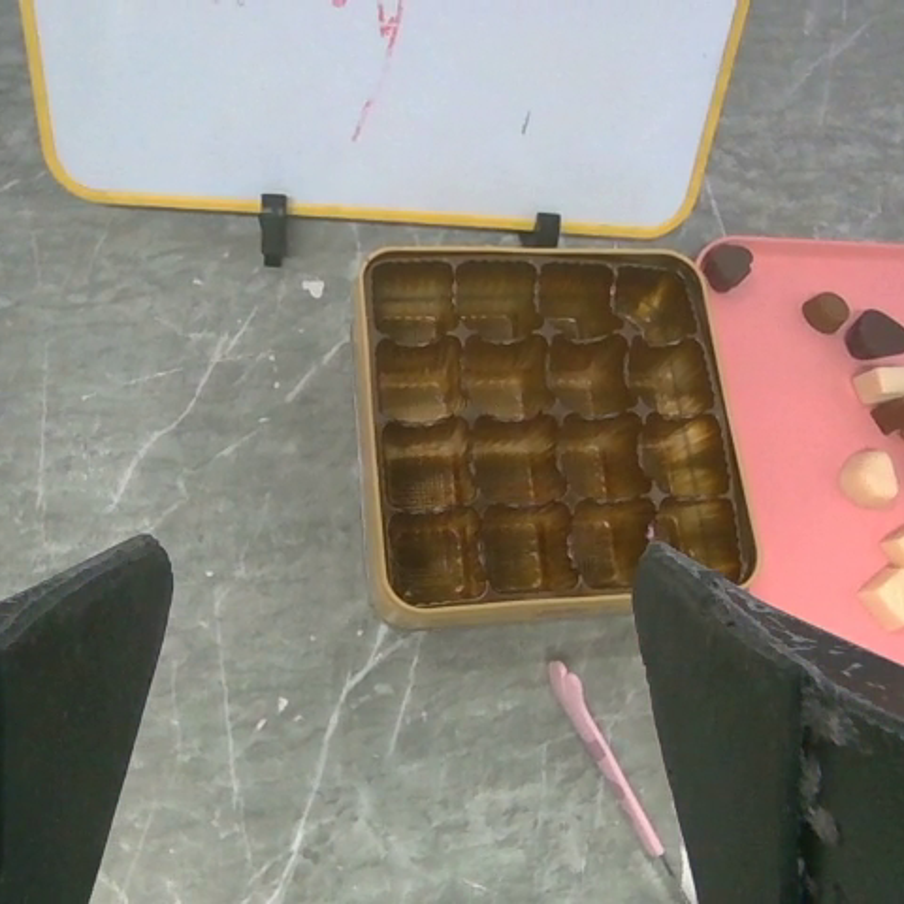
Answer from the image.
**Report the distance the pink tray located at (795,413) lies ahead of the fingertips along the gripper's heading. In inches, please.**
The pink tray located at (795,413) is 9.4 inches ahead.

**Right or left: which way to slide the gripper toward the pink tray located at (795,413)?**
It's right for the pink tray located at (795,413).

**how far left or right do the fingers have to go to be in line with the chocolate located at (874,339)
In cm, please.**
From here, 26.6 centimeters right.

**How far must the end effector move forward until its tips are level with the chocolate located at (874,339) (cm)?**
Around 27.8 centimeters to go.

